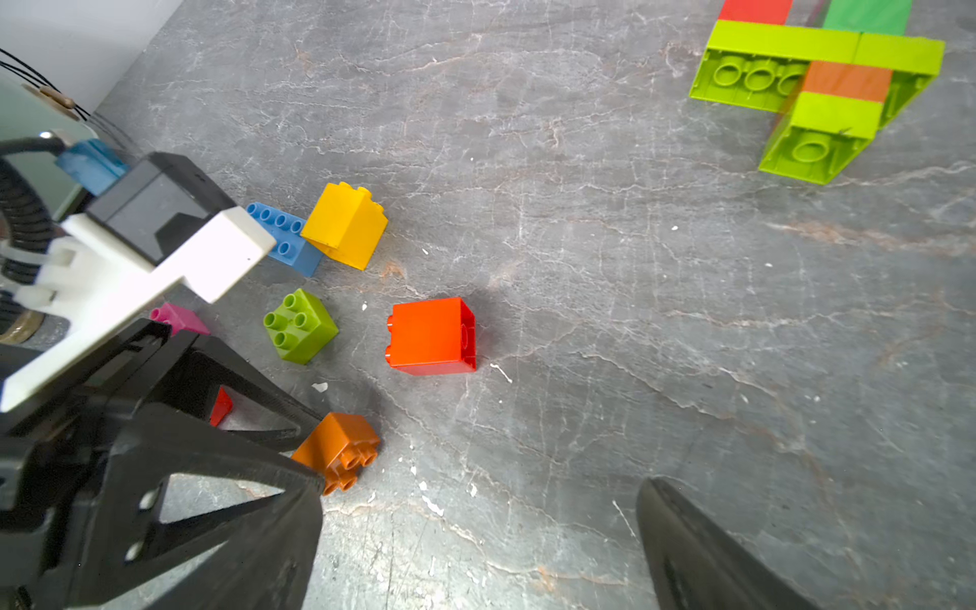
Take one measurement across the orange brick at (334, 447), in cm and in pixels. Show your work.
Physical size ~ 2.9 cm
Edge pixels: (314, 429), (358, 469)
Size in the image = sqrt((358 - 314)**2 + (469 - 429)**2) = 59 px
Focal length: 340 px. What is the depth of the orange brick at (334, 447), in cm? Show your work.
Depth = focal length * physical size / size in the image = 340 * 2.9 / 59 = 16.7 cm
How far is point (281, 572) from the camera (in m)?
0.08
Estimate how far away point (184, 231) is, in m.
0.12
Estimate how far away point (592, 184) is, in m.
0.21
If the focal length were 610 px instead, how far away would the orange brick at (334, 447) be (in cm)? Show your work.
Depth = focal length * physical size / size in the image = 610 * 2.9 / 59 = 30.0 cm
